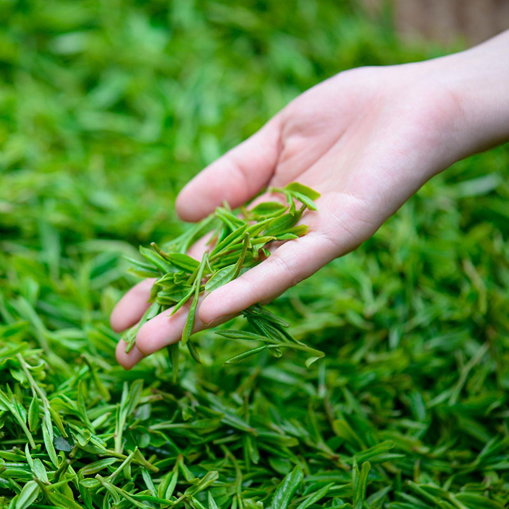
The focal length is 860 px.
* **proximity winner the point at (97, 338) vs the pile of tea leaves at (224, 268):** The pile of tea leaves at (224, 268).
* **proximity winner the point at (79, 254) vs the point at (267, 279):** The point at (267, 279).
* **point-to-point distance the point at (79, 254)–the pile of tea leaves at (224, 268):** 14.9 cm.
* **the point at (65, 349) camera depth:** 39.3 cm.
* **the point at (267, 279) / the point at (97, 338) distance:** 10.5 cm.
